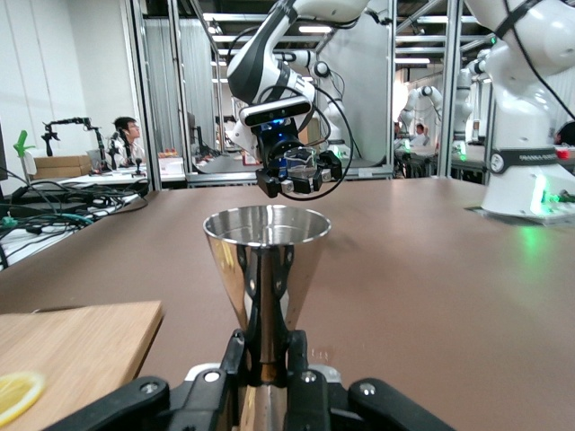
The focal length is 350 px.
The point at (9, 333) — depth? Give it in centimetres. Looks like 34 centimetres.
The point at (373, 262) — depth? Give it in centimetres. Looks like 54 centimetres.
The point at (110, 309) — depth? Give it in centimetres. Looks like 38 centimetres.
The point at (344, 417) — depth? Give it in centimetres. Looks like 11 centimetres.
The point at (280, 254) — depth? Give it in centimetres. Looks like 11 centimetres.
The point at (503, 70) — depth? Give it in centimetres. Looks like 73 centimetres.
